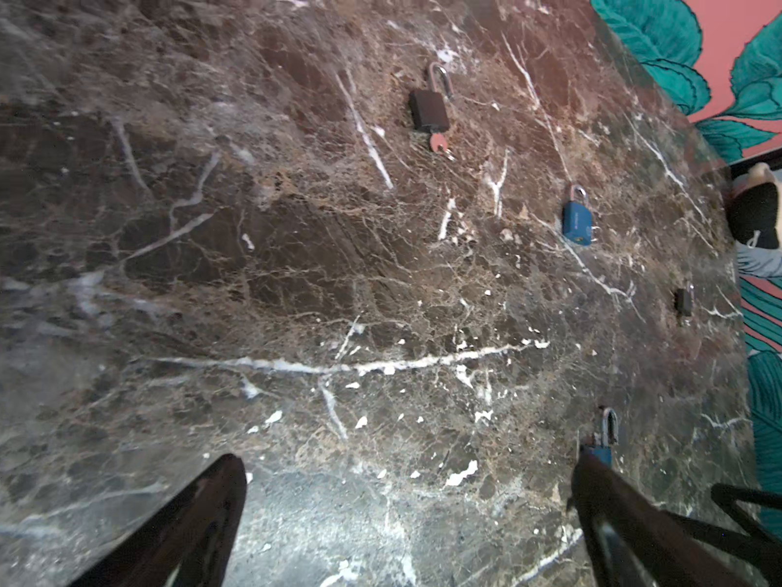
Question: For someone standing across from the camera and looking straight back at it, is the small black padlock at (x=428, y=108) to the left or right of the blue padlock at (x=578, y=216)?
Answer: right

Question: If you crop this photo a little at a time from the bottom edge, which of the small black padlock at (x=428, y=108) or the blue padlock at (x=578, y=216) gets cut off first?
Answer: the blue padlock

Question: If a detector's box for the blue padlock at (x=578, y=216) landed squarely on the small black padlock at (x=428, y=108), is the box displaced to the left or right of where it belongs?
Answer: left

